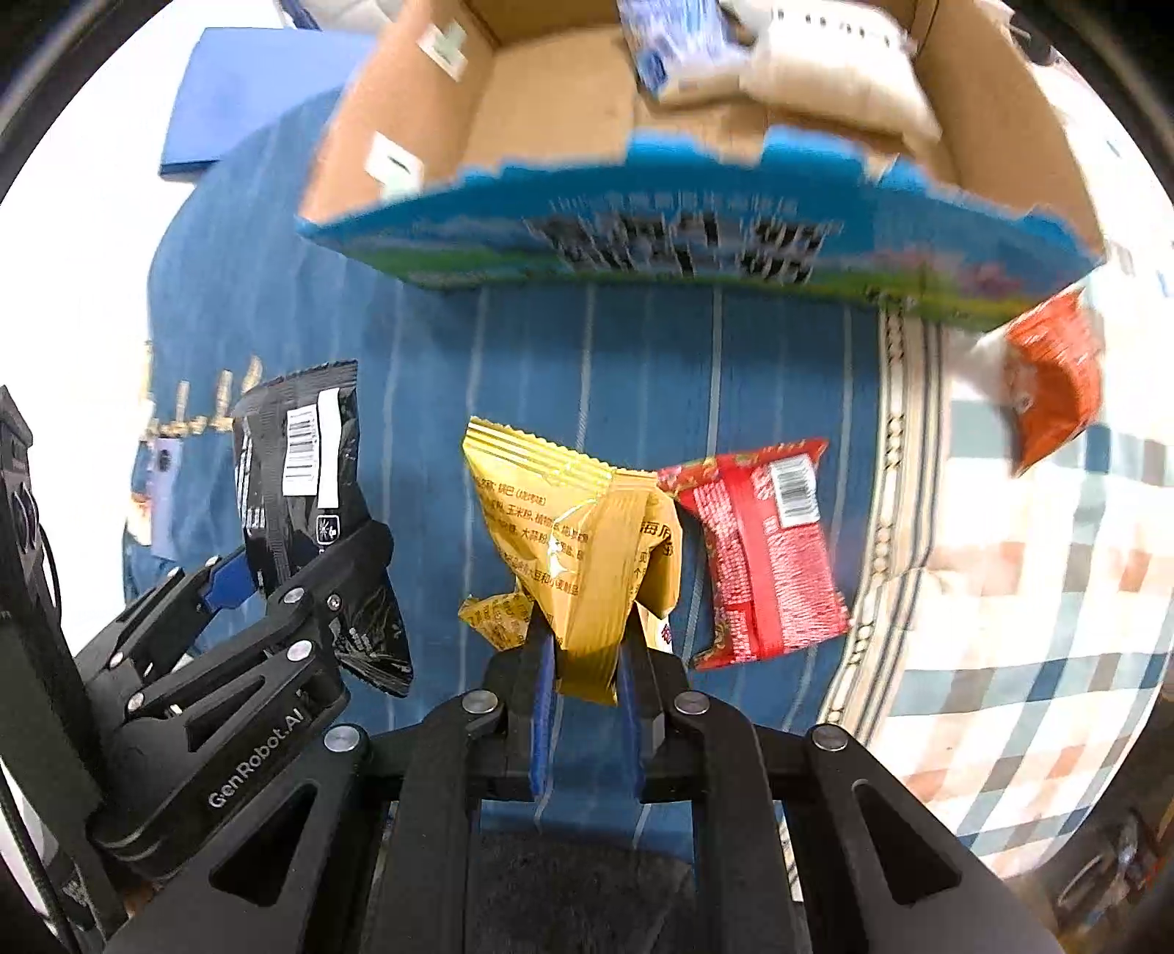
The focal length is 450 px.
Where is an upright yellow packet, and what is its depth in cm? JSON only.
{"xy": [579, 543], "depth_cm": 10.1}
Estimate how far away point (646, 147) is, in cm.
10.1
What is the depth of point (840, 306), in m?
0.180
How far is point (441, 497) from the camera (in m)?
0.258
